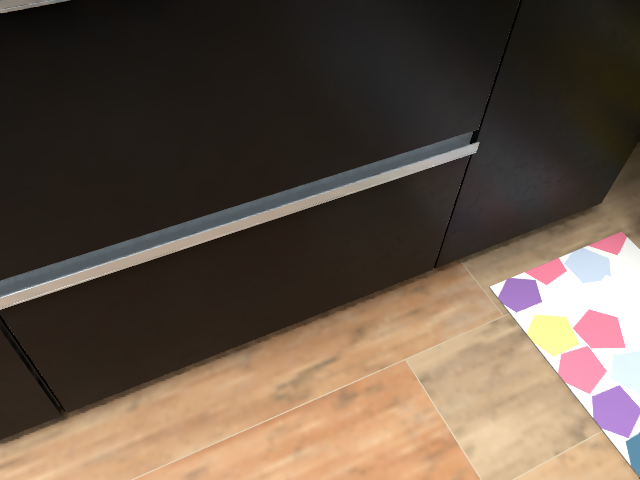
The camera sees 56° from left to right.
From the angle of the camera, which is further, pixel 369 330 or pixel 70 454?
pixel 369 330

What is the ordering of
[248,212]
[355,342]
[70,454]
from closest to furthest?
1. [248,212]
2. [70,454]
3. [355,342]

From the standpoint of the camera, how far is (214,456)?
108.9 centimetres

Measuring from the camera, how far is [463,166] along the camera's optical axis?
3.593 ft

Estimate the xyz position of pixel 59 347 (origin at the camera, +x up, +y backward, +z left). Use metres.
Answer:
(-0.170, -0.950, 0.411)

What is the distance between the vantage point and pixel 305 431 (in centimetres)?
112.6

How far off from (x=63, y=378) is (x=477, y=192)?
0.829 m

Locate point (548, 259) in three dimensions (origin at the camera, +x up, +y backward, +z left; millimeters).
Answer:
(-46, -1414, -537)

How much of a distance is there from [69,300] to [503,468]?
2.641ft

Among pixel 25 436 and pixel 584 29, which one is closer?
pixel 584 29

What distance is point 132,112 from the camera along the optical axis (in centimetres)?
69.7

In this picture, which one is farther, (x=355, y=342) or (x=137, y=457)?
(x=355, y=342)

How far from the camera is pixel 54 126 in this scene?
0.665 m

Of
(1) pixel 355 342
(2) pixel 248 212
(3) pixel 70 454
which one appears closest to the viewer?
(2) pixel 248 212

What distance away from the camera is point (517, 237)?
1.453m

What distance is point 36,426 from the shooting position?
1109 mm

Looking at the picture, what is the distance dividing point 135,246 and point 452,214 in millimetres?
630

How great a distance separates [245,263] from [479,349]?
0.551 meters

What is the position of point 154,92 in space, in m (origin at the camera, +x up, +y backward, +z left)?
(0.169, -0.691, 0.190)

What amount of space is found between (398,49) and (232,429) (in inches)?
28.95

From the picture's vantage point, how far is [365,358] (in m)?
1.228

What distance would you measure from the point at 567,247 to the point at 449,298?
1.125 ft

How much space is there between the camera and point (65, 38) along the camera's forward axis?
0.600 meters
